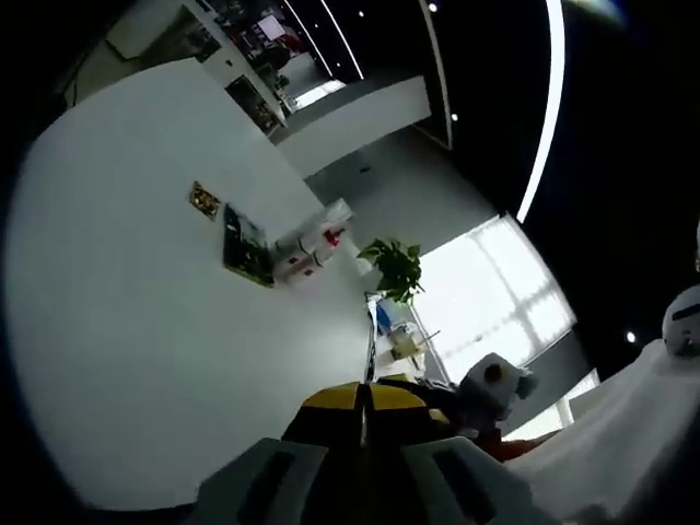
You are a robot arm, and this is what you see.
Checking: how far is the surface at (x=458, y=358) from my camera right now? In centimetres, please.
218.4 cm

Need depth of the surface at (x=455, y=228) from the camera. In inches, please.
102.1 in

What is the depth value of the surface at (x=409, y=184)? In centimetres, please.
293.2 cm

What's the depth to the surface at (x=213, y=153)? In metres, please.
0.371 m

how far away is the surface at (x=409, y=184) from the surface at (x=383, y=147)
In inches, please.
36.2 in

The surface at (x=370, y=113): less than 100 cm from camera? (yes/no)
No

